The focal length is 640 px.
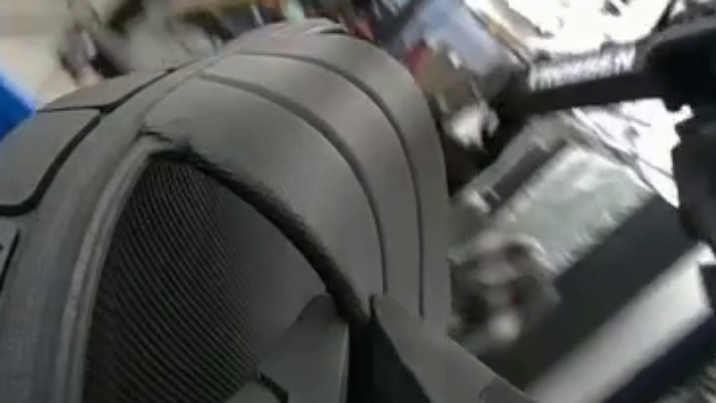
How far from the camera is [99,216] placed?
0.092 metres

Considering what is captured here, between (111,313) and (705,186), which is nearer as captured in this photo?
(111,313)

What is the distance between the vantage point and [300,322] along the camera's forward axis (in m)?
0.092

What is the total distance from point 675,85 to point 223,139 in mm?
288

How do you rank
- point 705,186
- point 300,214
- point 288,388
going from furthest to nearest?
point 705,186
point 300,214
point 288,388

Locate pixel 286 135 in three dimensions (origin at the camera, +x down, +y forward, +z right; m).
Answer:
(-0.012, 0.112, -0.013)

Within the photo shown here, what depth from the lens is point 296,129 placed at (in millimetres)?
116

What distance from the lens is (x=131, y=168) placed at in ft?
0.320

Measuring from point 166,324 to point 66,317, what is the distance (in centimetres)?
5.1

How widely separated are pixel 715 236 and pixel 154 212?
0.838 feet

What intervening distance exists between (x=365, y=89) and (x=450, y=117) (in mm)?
444

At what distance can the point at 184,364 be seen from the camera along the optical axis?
0.140 metres

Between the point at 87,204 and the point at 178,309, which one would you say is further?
the point at 178,309

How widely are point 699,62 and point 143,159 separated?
0.294m

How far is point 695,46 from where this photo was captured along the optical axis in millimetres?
310

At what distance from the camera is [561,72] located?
0.524 meters

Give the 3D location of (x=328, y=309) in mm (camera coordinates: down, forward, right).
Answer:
(16, 97, -5)

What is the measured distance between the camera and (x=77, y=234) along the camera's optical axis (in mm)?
90

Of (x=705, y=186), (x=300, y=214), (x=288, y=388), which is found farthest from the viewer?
(x=705, y=186)

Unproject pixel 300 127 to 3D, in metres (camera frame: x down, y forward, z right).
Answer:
(-0.014, 0.117, -0.011)

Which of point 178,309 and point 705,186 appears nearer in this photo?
point 178,309

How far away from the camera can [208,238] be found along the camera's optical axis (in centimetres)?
14.3

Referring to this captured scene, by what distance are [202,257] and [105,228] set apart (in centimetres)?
5.2
